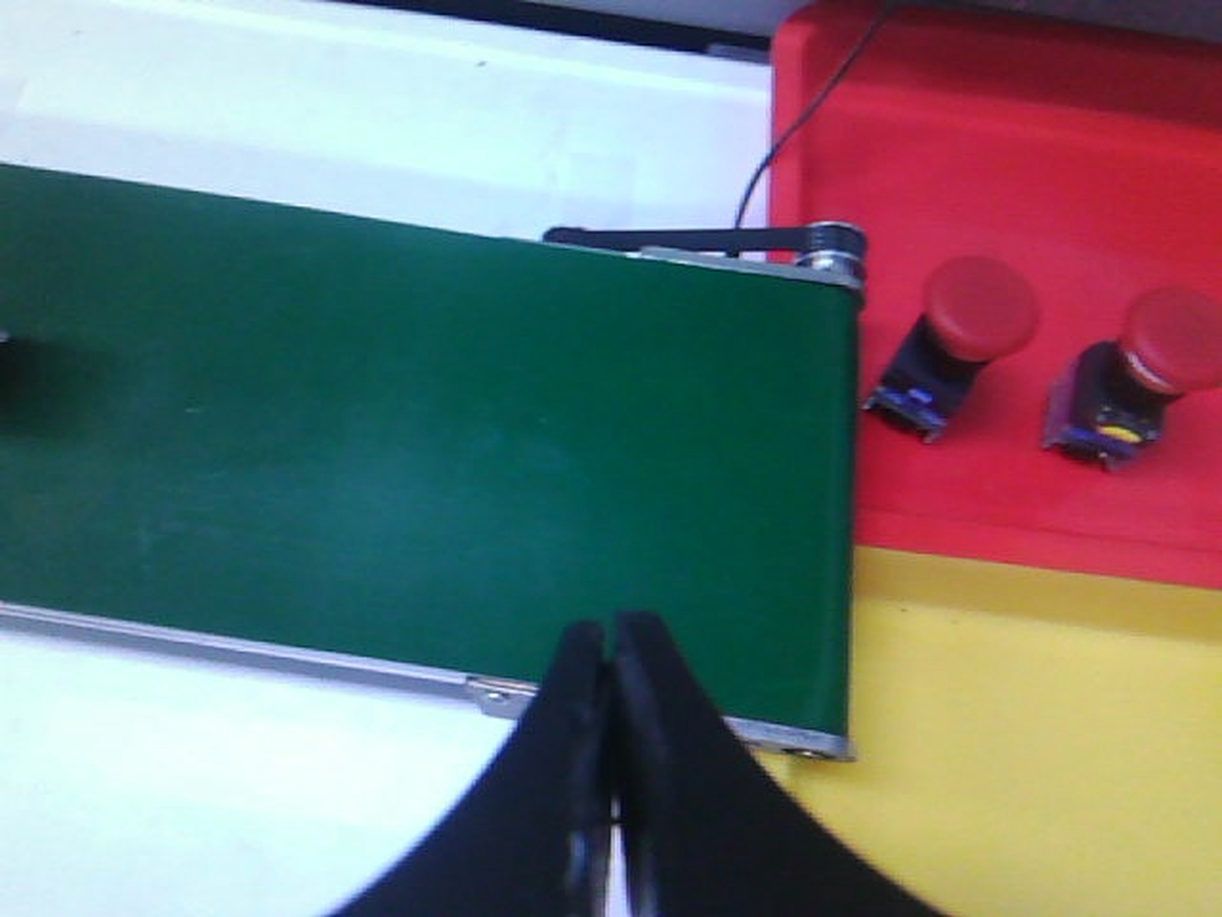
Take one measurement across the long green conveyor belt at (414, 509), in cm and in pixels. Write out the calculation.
Real size: about 14.3 cm
Endpoints: (393, 660), (453, 234)
Size in pixels = sqrt((453 - 393)^2 + (660 - 234)^2) = 430 px
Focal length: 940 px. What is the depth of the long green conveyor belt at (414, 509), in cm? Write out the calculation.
Depth = focal length * real size / size in pixels = 940 * 14.3 / 430 = 31.3 cm
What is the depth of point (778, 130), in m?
0.396
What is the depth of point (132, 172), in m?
0.408
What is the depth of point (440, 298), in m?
0.314
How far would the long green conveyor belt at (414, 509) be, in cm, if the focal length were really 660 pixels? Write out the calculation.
Depth = focal length * real size / size in pixels = 660 * 14.3 / 430 = 21.9 cm
